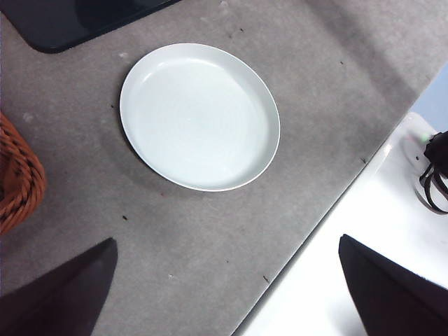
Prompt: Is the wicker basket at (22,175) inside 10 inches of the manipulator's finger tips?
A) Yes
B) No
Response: A

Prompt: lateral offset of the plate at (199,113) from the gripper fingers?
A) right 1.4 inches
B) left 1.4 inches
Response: B

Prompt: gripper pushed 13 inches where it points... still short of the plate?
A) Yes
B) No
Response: B

